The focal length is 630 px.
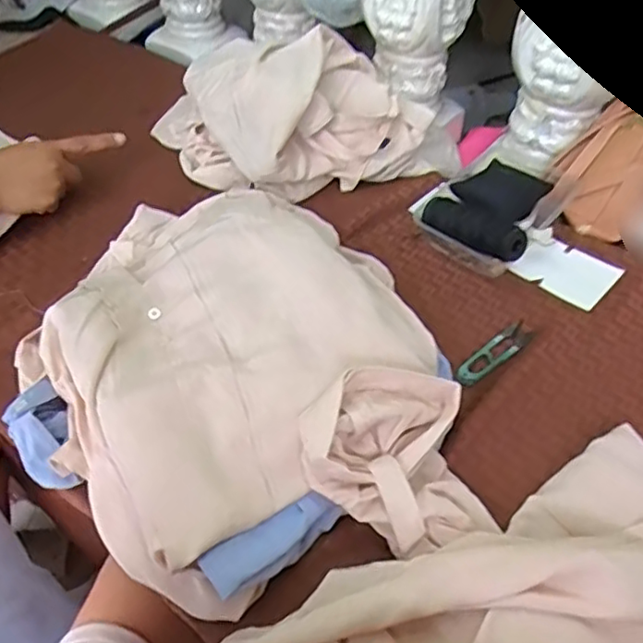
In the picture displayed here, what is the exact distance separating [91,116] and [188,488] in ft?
2.593

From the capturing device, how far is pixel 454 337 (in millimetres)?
604

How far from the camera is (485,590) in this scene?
416 millimetres

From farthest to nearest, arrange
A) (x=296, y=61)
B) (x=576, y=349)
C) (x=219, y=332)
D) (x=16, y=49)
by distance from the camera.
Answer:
(x=16, y=49) > (x=296, y=61) > (x=576, y=349) > (x=219, y=332)

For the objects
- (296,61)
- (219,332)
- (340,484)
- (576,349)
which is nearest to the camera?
(340,484)

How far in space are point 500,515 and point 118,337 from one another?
339 mm

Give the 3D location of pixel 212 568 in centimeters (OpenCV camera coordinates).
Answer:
(-7.1, 16.1, 41.4)

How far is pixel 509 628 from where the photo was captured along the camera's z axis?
41.0 centimetres

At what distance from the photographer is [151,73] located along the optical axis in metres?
1.074

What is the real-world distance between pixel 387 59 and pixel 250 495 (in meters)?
0.607

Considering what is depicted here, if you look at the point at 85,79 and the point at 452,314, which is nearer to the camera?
the point at 452,314

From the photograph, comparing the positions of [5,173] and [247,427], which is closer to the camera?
[247,427]

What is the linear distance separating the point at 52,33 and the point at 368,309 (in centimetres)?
82.1

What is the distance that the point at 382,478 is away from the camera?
1.507 ft

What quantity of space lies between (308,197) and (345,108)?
11.2 cm

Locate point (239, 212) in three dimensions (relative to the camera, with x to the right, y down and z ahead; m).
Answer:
(-0.077, -0.103, 0.599)

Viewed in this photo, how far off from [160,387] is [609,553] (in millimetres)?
334

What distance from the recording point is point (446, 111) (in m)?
0.889

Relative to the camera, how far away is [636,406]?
1.840 ft

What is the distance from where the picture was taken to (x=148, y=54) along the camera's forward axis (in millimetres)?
1072

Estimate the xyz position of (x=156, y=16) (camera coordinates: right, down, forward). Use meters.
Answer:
(-0.274, -0.508, 1.055)

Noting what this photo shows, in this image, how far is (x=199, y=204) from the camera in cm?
67.7
